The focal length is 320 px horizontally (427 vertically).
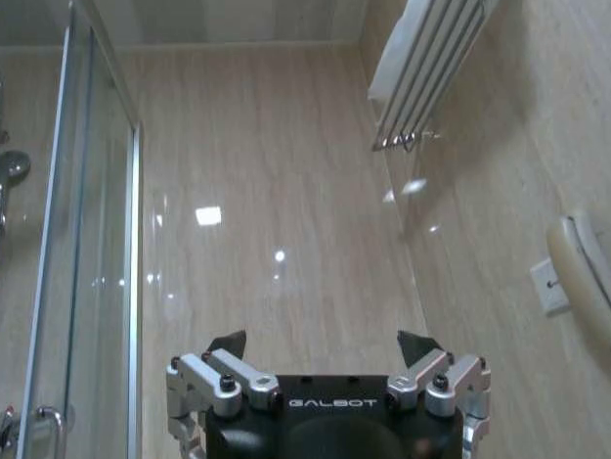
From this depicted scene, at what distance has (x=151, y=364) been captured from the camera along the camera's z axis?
3.641 feet

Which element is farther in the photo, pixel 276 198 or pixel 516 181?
pixel 276 198

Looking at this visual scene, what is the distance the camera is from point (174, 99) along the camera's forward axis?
146.2cm

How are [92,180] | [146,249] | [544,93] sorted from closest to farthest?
[544,93], [92,180], [146,249]

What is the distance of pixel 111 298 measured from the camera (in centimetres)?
97.3

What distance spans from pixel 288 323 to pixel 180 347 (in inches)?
15.89

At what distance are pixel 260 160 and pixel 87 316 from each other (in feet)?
2.68

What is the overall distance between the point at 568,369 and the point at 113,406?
118.9 cm

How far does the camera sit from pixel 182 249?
4.121 ft

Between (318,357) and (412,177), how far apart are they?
66.6 centimetres

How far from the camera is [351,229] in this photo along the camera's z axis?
1.39m

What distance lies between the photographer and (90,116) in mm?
974

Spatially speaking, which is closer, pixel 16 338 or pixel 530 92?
pixel 530 92

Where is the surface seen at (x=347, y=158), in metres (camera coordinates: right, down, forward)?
(0.197, -0.253, 1.495)

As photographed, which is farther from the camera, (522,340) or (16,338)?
(16,338)

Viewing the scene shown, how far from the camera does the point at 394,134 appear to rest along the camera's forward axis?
46.56 inches

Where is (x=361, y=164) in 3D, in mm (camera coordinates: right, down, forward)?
(261, -229, 1495)

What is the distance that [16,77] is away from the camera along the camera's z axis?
4.521ft

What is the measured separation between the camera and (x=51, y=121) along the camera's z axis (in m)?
1.33

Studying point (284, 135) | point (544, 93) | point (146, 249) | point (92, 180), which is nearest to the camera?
point (544, 93)

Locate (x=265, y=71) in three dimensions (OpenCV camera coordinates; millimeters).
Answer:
(-200, -588, 1583)

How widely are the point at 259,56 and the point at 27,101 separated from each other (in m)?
1.01

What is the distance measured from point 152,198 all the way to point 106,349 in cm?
53.8
